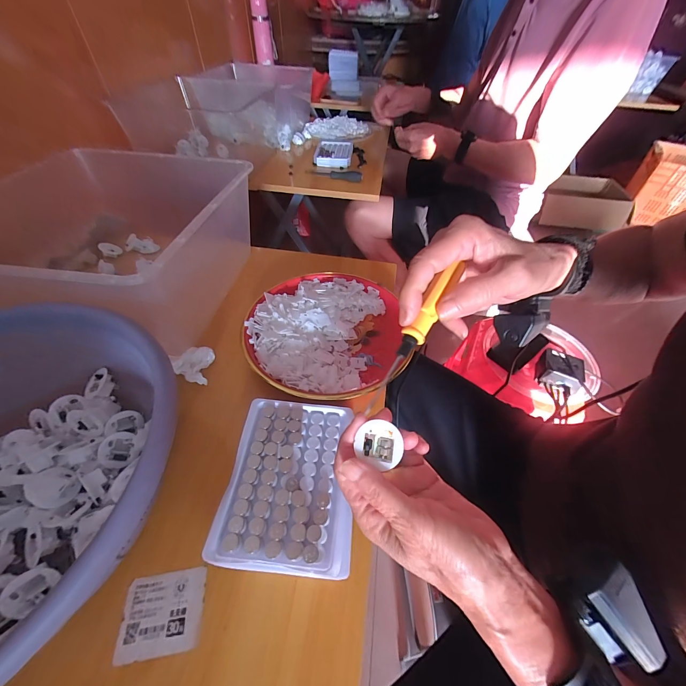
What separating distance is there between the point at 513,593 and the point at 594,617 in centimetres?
5.5

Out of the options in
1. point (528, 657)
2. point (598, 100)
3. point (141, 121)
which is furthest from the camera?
point (141, 121)

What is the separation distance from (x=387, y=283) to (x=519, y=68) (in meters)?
0.569

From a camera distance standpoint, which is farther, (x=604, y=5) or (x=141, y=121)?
(x=141, y=121)

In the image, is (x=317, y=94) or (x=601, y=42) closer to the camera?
(x=601, y=42)

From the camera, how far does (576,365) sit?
0.612m

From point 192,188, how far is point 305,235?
932mm

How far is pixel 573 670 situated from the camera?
16.0cm

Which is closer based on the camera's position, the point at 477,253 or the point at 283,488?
the point at 477,253

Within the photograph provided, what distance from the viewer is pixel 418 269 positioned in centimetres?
19.4

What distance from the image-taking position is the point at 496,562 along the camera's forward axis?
0.578 ft

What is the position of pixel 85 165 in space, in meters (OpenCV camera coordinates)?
(-0.394, -0.272, 0.465)

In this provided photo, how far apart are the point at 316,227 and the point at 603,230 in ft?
4.890

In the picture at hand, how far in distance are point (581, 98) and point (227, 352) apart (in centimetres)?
79.6

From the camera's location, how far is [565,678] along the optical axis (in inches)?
6.25

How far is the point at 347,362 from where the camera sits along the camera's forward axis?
1.262 feet

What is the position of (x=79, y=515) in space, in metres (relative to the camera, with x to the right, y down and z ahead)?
(-0.221, 0.145, 0.255)

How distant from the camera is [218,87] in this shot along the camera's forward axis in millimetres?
756

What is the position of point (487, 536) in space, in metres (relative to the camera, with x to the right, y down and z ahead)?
(0.090, 0.120, 0.188)

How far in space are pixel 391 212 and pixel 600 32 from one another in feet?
1.488

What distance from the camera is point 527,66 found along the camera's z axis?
0.635 metres

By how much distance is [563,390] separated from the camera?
610mm

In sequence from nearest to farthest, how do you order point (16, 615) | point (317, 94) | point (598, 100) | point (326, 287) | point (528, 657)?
point (528, 657)
point (16, 615)
point (326, 287)
point (598, 100)
point (317, 94)
